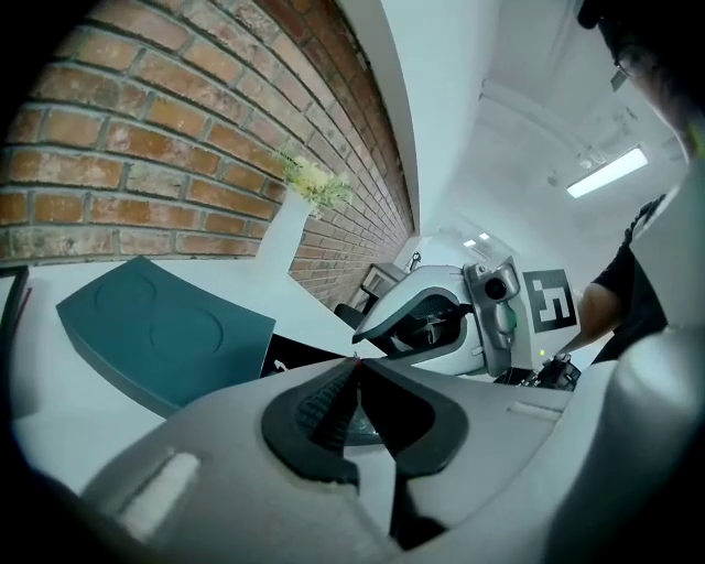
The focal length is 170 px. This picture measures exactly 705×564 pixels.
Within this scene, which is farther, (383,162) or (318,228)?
(383,162)

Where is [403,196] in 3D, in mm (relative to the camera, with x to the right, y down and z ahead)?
(403, -681, 1288)

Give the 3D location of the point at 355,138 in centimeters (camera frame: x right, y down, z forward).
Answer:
(-0.1, -50.6, 49.9)

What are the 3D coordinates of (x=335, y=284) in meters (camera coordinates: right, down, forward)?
(-0.144, 0.050, 1.185)

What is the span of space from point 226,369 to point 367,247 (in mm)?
1234

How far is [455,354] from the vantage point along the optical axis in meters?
0.112

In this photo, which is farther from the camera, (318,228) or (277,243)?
(318,228)

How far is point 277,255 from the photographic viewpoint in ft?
1.237

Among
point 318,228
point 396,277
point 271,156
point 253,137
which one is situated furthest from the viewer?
point 396,277

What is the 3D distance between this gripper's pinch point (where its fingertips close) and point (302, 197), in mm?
339

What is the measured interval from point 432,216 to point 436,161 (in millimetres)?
1508

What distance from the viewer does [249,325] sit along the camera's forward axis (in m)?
0.185

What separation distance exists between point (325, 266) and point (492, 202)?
9.725 ft

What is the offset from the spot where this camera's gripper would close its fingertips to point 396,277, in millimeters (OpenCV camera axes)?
(408, -61, 1573)

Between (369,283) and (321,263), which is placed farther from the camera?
(369,283)

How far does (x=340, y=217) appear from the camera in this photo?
2.464 feet

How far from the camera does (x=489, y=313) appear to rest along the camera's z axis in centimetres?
11.4

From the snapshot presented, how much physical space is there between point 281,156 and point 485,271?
485mm

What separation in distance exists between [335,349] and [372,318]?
0.830 ft

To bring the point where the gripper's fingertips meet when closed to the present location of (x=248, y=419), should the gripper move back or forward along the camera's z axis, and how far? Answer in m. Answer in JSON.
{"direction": "back", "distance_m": 0.065}

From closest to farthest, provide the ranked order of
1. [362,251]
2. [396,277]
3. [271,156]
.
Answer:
1. [271,156]
2. [362,251]
3. [396,277]

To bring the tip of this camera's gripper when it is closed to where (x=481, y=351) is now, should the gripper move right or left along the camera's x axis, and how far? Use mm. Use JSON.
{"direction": "right", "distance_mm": 97}

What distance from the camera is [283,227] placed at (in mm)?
358

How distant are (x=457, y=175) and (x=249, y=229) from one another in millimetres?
3221

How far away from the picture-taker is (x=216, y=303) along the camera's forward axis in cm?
18.0

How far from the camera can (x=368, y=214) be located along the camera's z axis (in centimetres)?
96.6

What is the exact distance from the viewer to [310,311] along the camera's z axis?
0.411m
